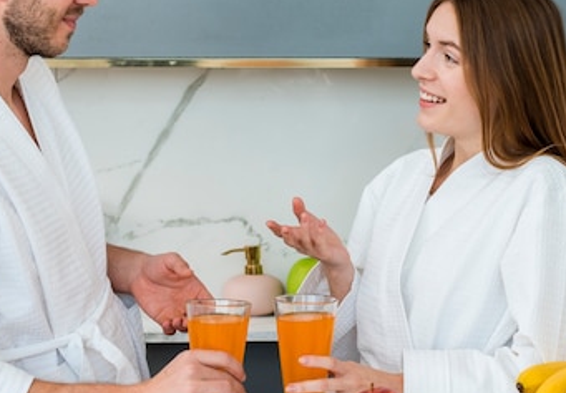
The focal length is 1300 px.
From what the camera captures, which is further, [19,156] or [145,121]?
[145,121]

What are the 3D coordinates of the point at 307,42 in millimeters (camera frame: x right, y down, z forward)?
(57, -353, 2969)

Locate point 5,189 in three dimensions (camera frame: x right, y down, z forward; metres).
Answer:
(-0.38, -0.01, 1.78)

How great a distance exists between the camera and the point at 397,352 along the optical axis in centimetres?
202

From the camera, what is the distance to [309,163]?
334 cm

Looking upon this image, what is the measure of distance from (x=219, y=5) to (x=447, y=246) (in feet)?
3.70

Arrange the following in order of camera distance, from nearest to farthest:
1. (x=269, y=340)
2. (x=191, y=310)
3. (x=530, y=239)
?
(x=191, y=310), (x=530, y=239), (x=269, y=340)

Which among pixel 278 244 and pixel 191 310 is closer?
pixel 191 310

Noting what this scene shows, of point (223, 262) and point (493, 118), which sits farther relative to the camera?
point (223, 262)

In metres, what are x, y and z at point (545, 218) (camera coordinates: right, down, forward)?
(0.38, 0.03, 1.88)

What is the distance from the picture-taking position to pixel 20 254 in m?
1.77

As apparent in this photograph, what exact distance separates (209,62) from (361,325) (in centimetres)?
104

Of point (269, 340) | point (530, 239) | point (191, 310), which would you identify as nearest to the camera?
point (191, 310)

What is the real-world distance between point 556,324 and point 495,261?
0.58 feet

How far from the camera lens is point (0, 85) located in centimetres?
197

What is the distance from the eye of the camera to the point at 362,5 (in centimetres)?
296

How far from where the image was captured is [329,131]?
10.9 feet

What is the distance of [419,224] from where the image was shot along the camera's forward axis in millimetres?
2107

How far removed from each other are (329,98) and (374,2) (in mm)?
425

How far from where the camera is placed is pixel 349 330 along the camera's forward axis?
2.17 meters

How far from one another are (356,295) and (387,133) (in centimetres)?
122

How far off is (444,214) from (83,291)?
0.58 meters

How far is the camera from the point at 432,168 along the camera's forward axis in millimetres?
2236
